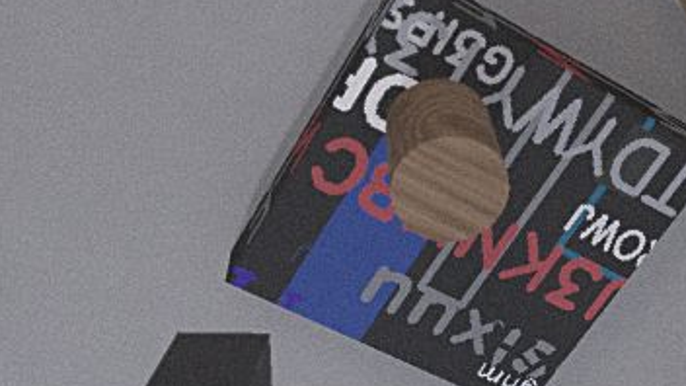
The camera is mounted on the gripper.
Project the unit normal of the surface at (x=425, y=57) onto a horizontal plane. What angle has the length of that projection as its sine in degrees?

0

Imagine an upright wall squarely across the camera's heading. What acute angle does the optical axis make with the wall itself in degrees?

28

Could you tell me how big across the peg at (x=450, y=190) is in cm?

2

